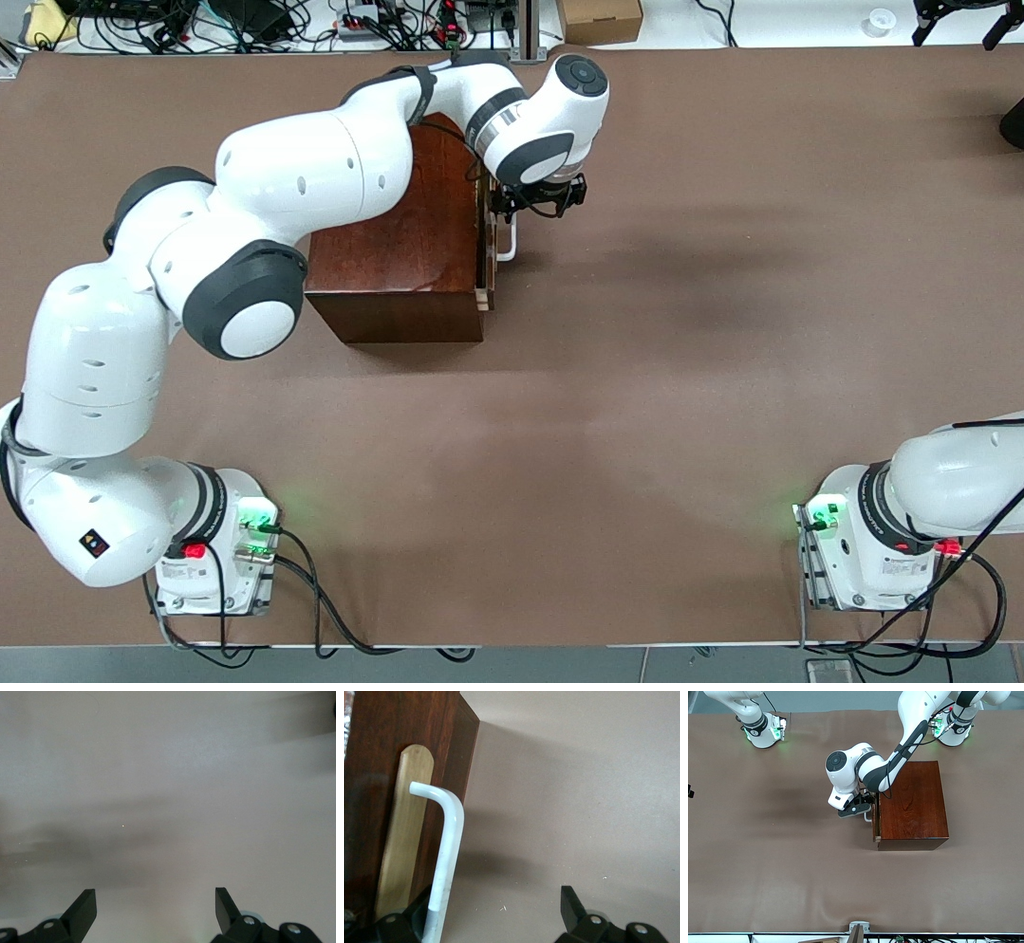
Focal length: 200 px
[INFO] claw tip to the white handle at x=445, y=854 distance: 3 inches
